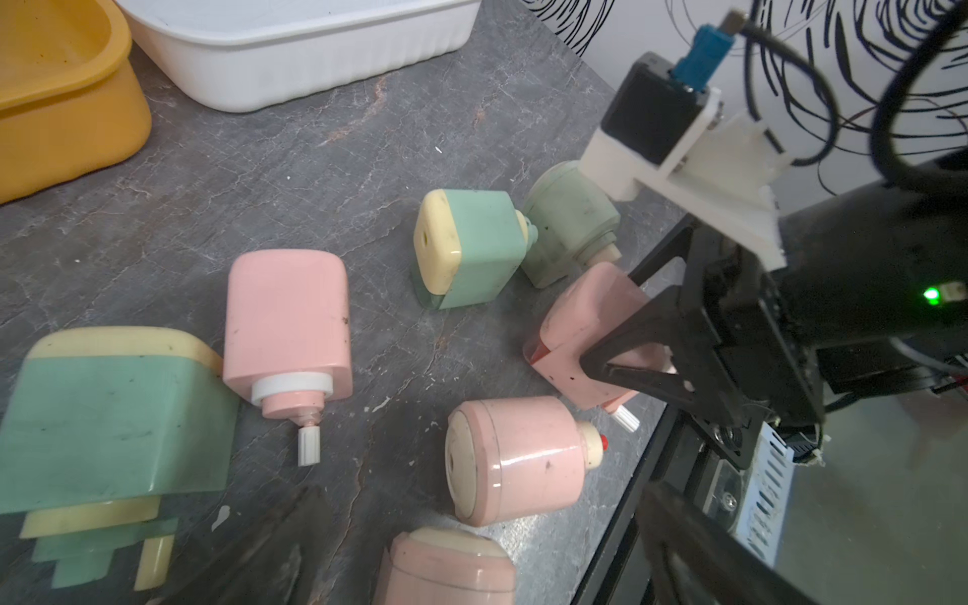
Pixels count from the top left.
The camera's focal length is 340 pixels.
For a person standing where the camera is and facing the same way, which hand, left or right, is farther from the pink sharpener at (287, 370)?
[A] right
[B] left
A
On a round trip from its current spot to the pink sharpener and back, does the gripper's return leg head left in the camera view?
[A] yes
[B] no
B
